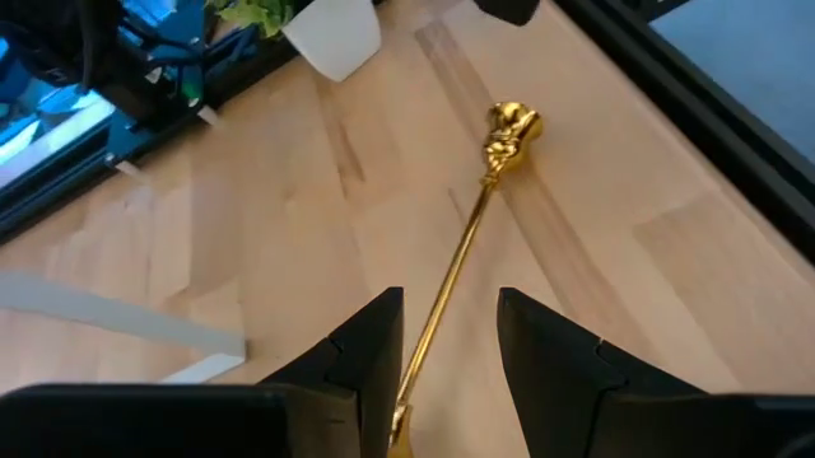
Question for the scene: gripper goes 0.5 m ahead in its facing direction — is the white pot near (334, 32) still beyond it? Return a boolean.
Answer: false
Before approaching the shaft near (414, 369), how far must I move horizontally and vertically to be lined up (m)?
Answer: left 0.009 m, down 0.066 m
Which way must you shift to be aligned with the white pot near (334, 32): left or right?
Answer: left
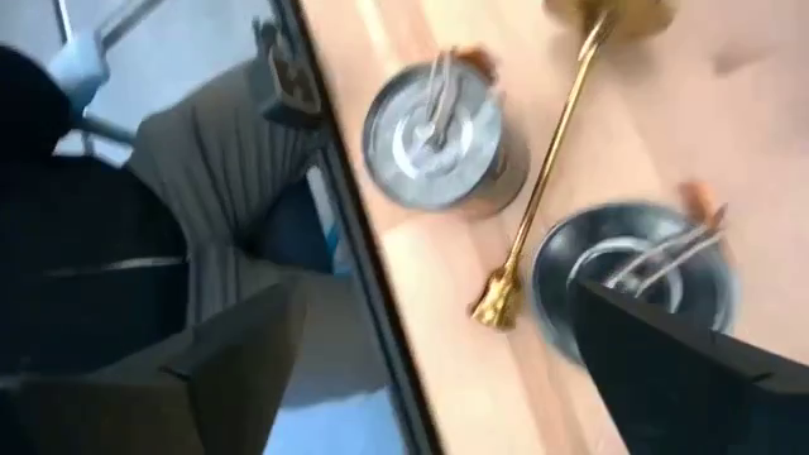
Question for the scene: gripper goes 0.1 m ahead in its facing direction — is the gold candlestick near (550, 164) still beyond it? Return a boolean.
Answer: true
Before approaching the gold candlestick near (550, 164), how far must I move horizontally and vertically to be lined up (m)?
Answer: right 0.076 m, up 0.004 m
